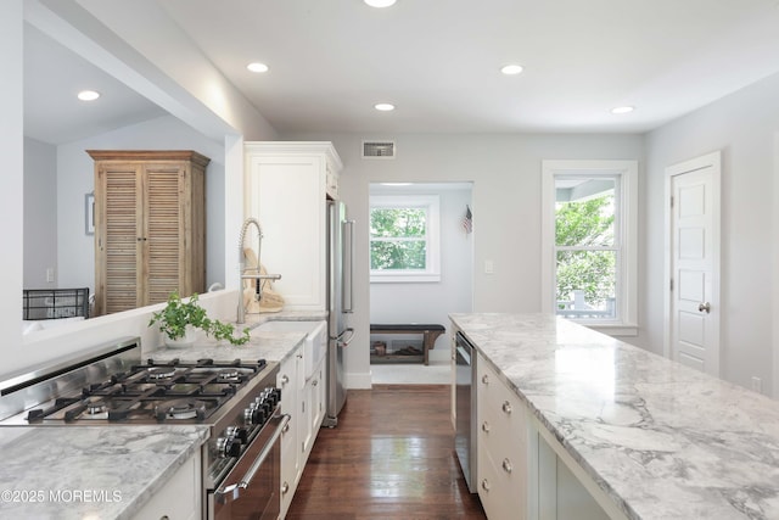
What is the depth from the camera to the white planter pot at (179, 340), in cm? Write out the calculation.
Edge pixels: (164, 343), (196, 334)
Physical span across the view ≈ 15.3 cm
Span in pixels = √((196 - 164)² + (343 - 334)²) = 33 px
Focal length ≈ 460 px
Distance = focal length · physical span / span in pixels = 460 · 15.3 / 33 = 213.3 cm
